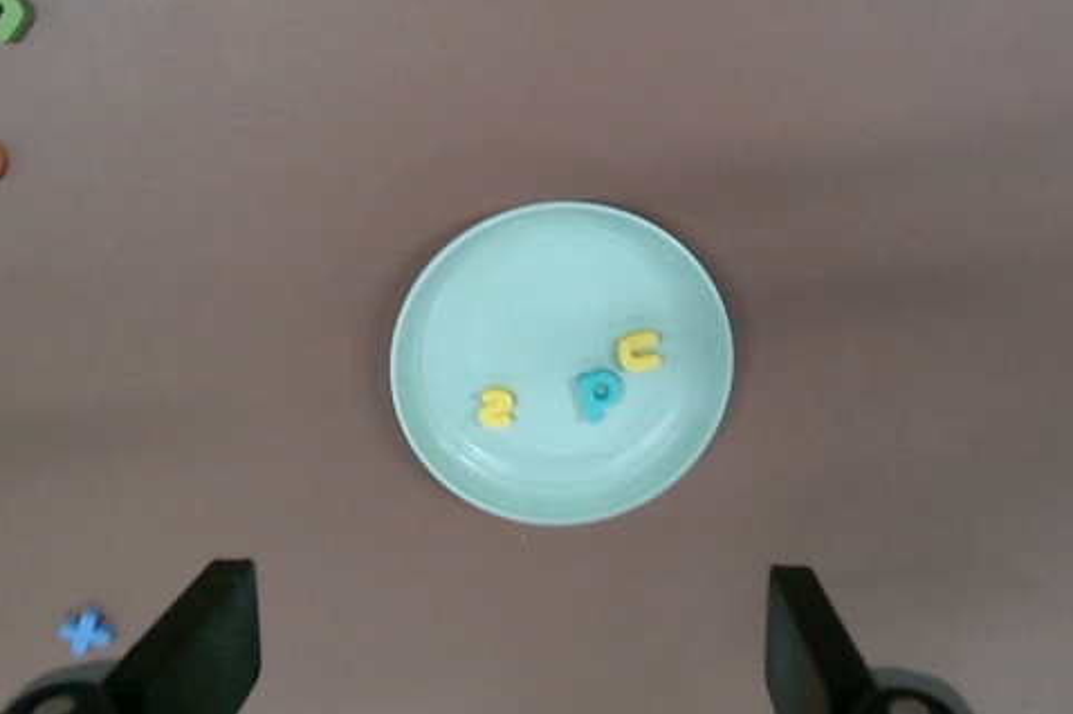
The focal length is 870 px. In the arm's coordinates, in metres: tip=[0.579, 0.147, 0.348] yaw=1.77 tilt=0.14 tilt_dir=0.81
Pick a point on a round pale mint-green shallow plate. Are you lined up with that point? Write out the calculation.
Round pale mint-green shallow plate: pixel (524, 304)
Where the gripper would land: (502, 236)
Error right in the picture ≈ 0.011 m
Error up in the picture ≈ -0.042 m
Picture right, in the arm's axes = (cos(yaw), sin(yaw)) = (cos(1.77), sin(1.77)) = (-0.198, 0.980)
Picture up, in the arm's axes = (-sin(yaw), cos(yaw)) = (-0.980, -0.198)
Move = error right × picture right + error up × picture up = 0.011 × (-0.198, 0.980) + (-0.042) × (-0.980, -0.198) = (0.039, 0.019) m
New position = tip + move = (0.579, 0.147) + (0.039, 0.019) = (0.618, 0.166) m
Length of the move = √(0.039² + 0.019²) = 0.043 m
Lined up (within 0.02 m)? 0.043 ≥ 0.02, so no
